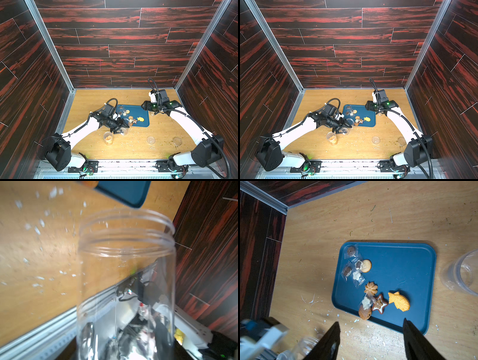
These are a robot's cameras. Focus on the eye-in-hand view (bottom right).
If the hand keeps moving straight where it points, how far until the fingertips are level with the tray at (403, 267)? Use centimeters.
19.2 centimeters in the pointing direction.

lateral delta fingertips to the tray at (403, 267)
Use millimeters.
Estimate: 91 millimeters to the right.

